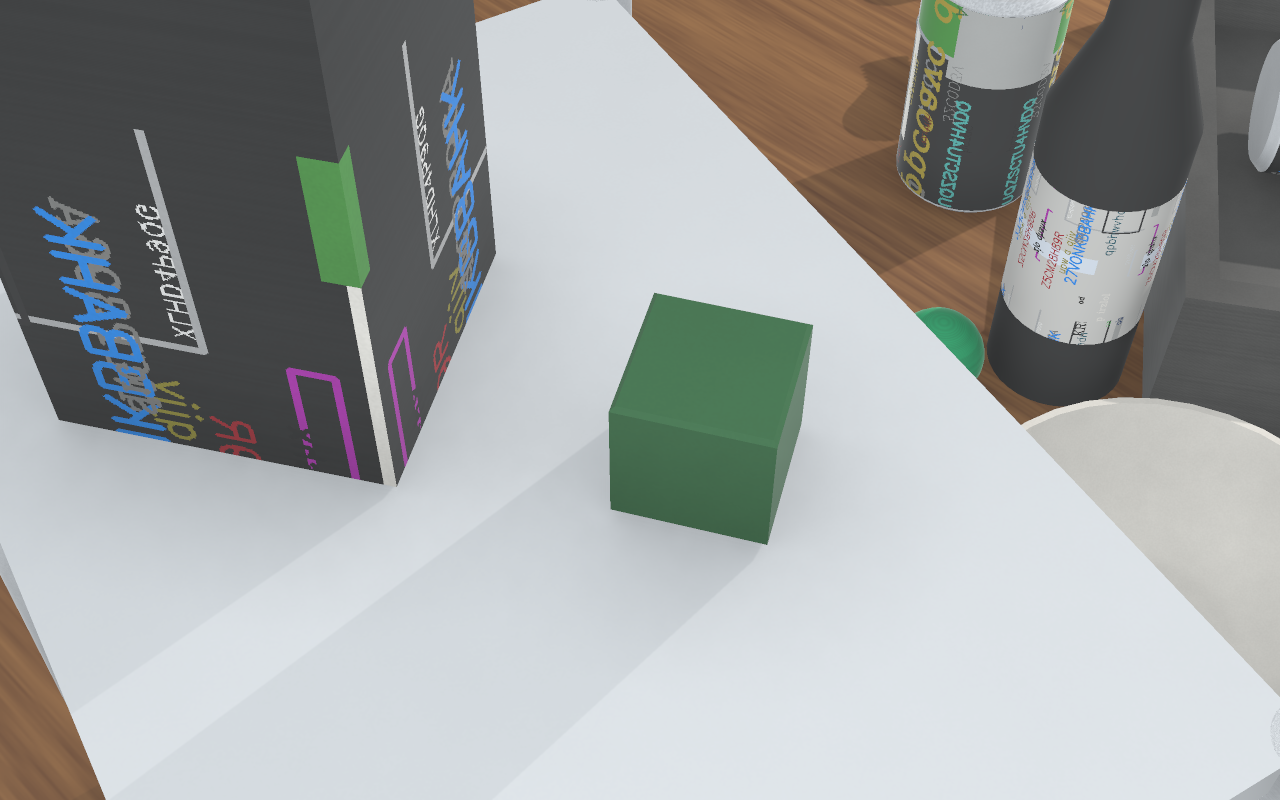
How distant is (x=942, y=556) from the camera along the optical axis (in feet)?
1.089

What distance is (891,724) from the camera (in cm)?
30.7

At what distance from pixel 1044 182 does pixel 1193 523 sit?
15.0 centimetres

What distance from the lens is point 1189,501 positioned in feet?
2.188

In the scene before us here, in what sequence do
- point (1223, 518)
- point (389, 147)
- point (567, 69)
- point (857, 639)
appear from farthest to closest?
point (1223, 518) → point (567, 69) → point (857, 639) → point (389, 147)

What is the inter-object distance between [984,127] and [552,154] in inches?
15.51

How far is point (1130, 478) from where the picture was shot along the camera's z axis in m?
0.670

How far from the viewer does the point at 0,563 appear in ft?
1.578

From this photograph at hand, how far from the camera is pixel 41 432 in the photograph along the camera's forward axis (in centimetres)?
35.2

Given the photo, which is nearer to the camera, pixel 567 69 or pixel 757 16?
pixel 567 69

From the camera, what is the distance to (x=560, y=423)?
0.354 m

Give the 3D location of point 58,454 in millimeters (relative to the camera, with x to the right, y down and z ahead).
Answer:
(-122, 11, 348)

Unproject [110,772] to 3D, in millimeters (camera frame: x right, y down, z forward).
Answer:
(-96, 67, 301)

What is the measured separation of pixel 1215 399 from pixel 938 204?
0.168m

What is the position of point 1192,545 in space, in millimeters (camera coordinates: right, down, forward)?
(221, 58, 665)

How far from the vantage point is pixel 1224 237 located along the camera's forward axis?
786 millimetres

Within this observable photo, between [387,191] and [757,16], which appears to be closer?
[387,191]

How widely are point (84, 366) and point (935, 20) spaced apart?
49.1cm

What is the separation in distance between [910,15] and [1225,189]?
19.8cm

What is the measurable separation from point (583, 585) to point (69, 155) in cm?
12.4

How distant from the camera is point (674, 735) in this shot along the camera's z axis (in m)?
0.306

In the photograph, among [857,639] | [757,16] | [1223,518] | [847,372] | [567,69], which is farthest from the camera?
[757,16]

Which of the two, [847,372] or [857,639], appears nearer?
[857,639]
